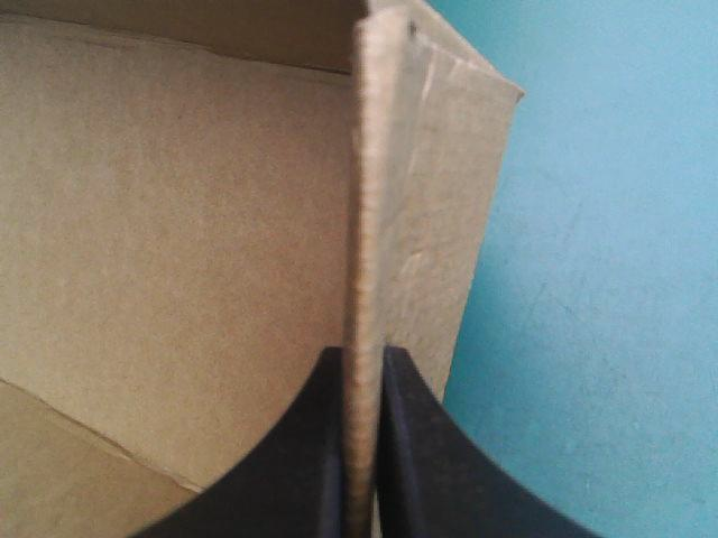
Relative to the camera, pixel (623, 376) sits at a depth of 0.316 m.
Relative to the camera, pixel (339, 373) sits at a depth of 0.104 m.
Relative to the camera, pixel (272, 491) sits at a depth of 0.068 m.
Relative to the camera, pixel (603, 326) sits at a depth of 0.323 m.
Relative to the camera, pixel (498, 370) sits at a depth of 0.332 m.
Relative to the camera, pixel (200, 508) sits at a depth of 0.064 m.
